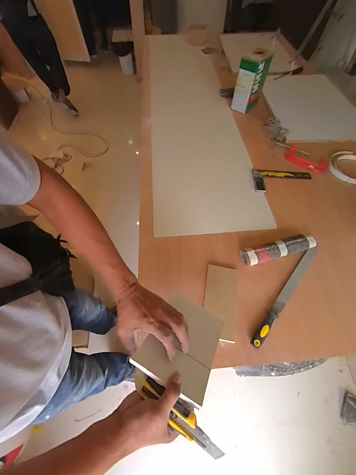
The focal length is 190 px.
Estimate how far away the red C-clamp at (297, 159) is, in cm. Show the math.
Opposite edges: (274, 142), (327, 163)
True size across the view: about 26.7 cm
Size in pixels = sqrt((327 - 274)^2 + (163 - 142)^2) = 57 px
Depth = focal length * true size / size in pixels = 190 * 26.7 / 57 = 89.0 cm
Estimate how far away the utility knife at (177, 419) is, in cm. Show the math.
Opposite edges: (135, 370), (222, 457)
True size across the view: about 20.1 cm
Size in pixels = sqrt((222 - 135)^2 + (457 - 370)^2) = 123 px
Depth = focal length * true size / size in pixels = 190 * 20.1 / 123 = 31.0 cm
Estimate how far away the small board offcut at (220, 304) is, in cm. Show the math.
Opposite edges: (224, 267), (220, 341)
True size across the view: about 22.2 cm
Size in pixels = sqrt((224 - 220)^2 + (341 - 267)^2) = 74 px
Depth = focal length * true size / size in pixels = 190 * 22.2 / 74 = 57.0 cm
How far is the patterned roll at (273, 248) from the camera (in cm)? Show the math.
Opposite edges: (241, 259), (315, 239)
True size across the view: about 25.5 cm
Size in pixels = sqrt((315 - 241)^2 + (259 - 239)^2) = 77 px
Depth = focal length * true size / size in pixels = 190 * 25.5 / 77 = 62.9 cm
